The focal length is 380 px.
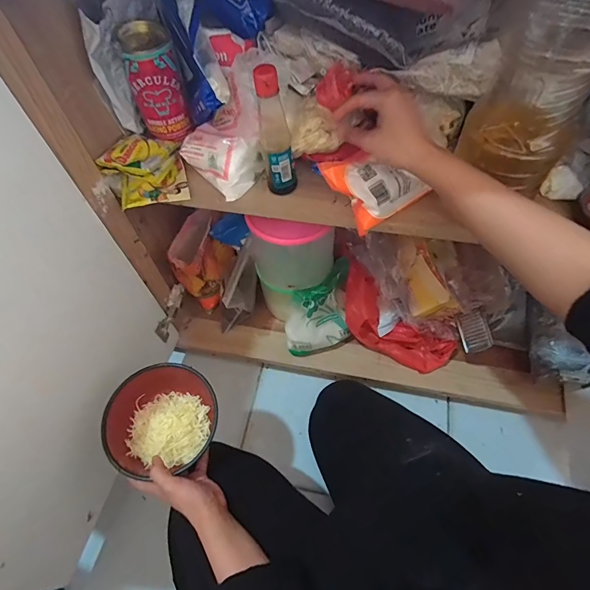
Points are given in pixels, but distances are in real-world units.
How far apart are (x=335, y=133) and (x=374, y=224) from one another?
0.12m

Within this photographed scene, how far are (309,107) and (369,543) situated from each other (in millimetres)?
529

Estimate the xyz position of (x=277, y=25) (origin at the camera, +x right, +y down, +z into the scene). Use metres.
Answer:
(-0.021, -0.320, 0.456)

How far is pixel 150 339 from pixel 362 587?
509 mm

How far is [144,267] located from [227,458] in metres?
0.34

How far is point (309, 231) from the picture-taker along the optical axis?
23.75 inches

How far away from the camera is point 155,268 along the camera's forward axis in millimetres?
692

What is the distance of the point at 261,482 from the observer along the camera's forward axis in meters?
0.52

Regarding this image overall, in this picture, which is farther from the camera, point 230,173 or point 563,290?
point 230,173

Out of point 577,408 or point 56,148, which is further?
point 577,408

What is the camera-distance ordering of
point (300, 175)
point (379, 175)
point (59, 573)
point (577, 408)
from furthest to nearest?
point (577, 408) → point (59, 573) → point (300, 175) → point (379, 175)

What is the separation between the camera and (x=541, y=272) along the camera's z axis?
35.4 centimetres

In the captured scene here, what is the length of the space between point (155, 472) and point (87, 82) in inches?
19.45

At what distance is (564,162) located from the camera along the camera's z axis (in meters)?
0.49

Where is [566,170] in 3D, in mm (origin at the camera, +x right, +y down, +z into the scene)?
(345, -158, 487)

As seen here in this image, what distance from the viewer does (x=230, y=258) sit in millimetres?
827

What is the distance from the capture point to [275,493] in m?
0.51

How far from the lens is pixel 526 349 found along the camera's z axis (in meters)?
0.75

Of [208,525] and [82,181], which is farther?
[82,181]

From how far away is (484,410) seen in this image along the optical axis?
78.7 cm

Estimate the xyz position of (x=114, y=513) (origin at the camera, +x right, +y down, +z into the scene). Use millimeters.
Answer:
(-334, 405, 709)

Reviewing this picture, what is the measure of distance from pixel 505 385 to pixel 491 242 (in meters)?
0.48

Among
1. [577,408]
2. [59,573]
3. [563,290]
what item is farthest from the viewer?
[577,408]
